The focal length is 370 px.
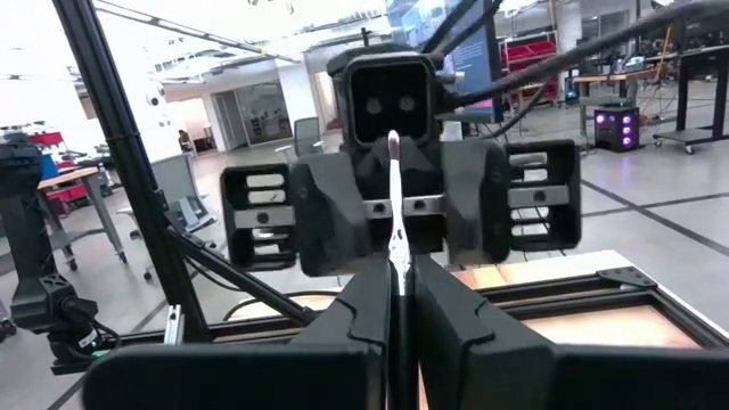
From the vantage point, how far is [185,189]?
3.070 meters

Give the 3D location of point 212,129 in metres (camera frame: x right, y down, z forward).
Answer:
(-2.168, -1.100, 5.260)

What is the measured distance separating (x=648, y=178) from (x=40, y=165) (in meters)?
4.103

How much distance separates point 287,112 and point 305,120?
3.774ft

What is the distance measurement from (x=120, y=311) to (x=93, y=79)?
2.731 m

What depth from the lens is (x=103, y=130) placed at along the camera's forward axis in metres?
0.517

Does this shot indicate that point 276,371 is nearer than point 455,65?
Yes

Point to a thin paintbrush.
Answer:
(395, 216)

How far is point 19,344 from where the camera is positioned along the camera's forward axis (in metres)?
2.569

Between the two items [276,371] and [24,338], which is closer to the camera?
[276,371]

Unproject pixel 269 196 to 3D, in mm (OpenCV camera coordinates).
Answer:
(-52, -5, 202)

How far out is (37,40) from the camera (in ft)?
14.492

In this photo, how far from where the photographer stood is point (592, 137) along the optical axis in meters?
4.628

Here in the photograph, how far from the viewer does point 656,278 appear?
1.982 m

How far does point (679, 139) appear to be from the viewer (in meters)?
3.822

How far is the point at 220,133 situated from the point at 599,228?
15.602ft

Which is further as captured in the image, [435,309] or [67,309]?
[67,309]

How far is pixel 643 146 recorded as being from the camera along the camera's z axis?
421.8cm
